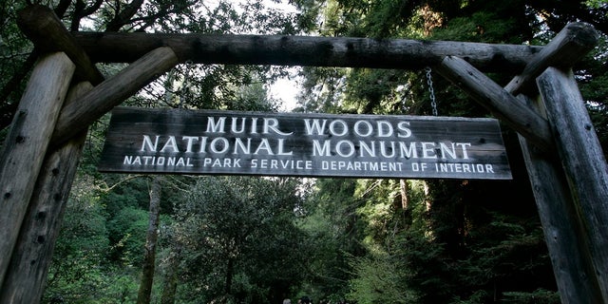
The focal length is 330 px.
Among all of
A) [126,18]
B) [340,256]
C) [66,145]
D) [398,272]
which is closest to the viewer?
[66,145]

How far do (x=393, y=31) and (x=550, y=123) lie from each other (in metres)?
4.96

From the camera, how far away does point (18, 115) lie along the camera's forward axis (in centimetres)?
204

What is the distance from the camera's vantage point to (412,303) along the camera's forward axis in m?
6.25

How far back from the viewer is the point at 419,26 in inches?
308

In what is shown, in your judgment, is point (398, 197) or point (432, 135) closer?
point (432, 135)

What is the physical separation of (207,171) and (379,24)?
558 centimetres

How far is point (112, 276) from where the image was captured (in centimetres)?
1204

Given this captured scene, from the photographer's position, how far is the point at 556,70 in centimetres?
250

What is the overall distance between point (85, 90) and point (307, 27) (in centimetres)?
416

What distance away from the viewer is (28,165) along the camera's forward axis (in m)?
1.94

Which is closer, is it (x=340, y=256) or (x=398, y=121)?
(x=398, y=121)

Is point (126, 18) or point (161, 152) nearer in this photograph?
point (161, 152)

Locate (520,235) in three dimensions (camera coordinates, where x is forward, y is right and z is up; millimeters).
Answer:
(4461, 2901, -1116)

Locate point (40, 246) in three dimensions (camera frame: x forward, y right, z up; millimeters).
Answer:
(1935, -1534, -550)

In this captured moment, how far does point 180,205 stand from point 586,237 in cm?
1115

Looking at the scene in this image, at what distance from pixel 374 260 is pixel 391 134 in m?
6.60

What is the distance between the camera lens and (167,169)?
2213 mm

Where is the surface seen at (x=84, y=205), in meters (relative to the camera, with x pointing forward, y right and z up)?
(11.06, -7.32, -1.79)

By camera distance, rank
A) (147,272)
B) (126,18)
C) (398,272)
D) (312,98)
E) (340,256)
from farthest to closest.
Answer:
(340,256)
(312,98)
(147,272)
(398,272)
(126,18)

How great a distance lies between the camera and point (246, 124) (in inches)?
96.0

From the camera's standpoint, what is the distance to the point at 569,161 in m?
2.22

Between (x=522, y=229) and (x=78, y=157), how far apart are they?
5.00m
